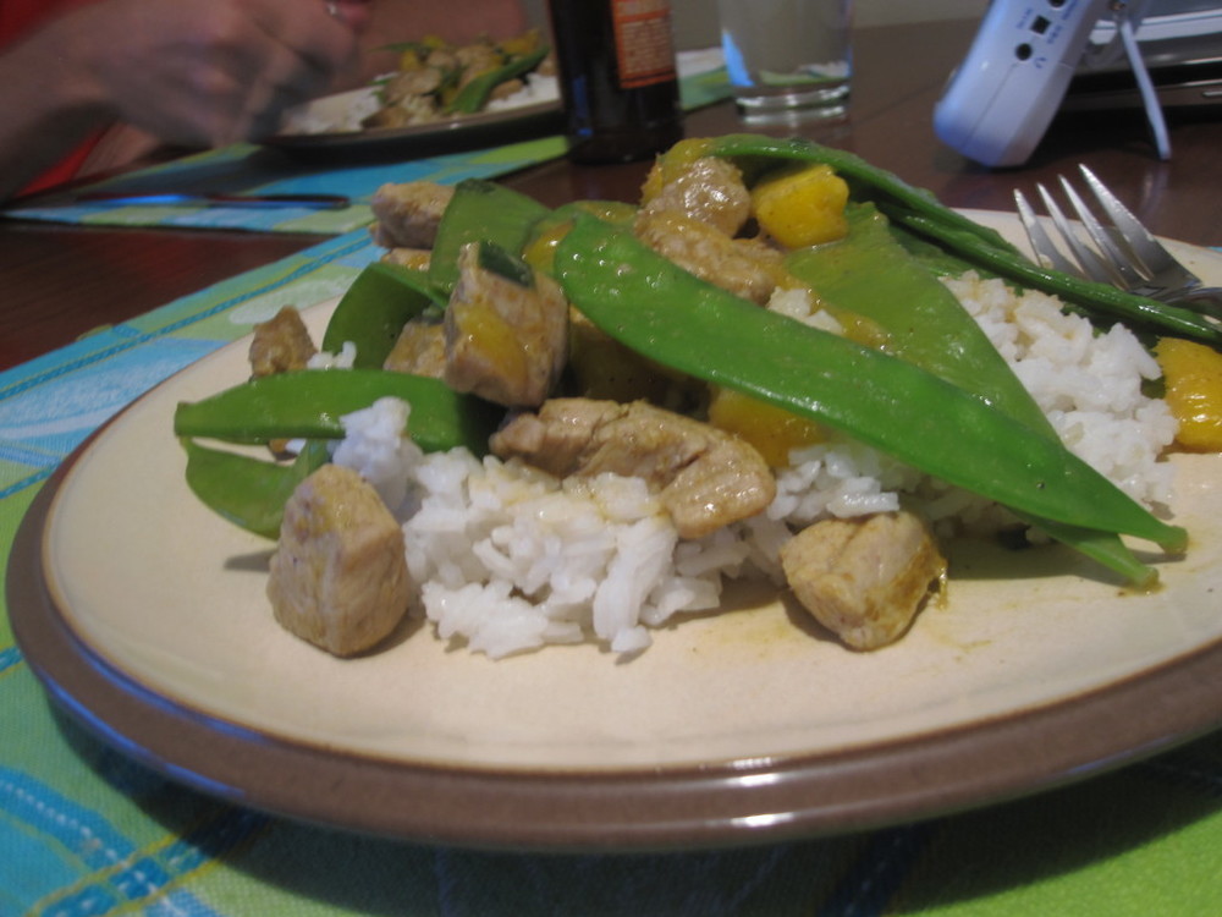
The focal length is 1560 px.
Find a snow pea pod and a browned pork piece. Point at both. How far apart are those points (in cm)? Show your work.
Snow pea pod: at (838, 384), depth ≈ 22.1 cm
Browned pork piece: at (647, 452), depth ≈ 23.3 cm
Offset in the image plane ≈ 2.9 cm
Depth offset = 23.3 - 22.1 = 1.2 cm
Total distance = √(offset in the image plane² + depth offset²) = √(2.9² + 1.2²) = 3.1 cm
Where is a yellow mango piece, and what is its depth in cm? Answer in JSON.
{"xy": [763, 424], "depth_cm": 23.8}
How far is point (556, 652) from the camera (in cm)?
21.7
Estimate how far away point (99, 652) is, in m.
0.209
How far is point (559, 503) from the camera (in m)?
0.236
